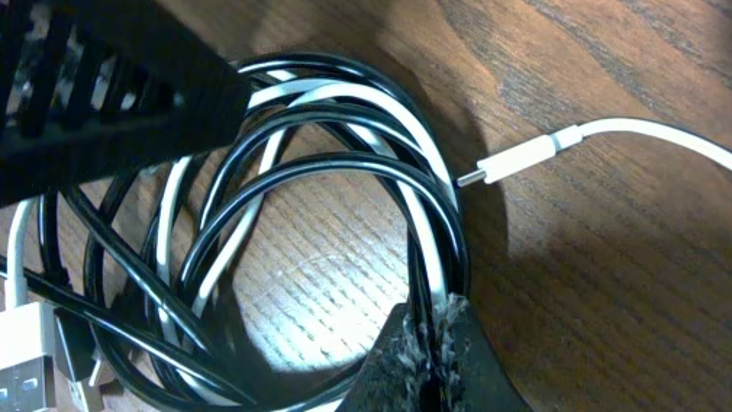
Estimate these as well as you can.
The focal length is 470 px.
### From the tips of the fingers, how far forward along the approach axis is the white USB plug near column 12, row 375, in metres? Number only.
0.016

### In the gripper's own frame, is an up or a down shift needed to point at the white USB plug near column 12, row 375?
down

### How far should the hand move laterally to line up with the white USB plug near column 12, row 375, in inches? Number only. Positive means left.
+4.1

